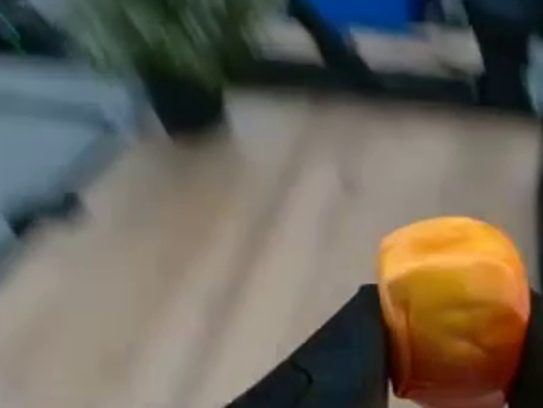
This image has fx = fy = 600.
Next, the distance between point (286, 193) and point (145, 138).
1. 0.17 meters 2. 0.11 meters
1
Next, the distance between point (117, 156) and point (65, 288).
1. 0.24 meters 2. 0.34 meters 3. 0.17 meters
3
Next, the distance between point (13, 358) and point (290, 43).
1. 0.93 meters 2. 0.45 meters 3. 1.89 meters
2
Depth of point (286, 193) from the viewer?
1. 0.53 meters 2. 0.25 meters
1
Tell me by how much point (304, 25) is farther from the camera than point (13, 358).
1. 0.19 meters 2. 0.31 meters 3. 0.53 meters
1
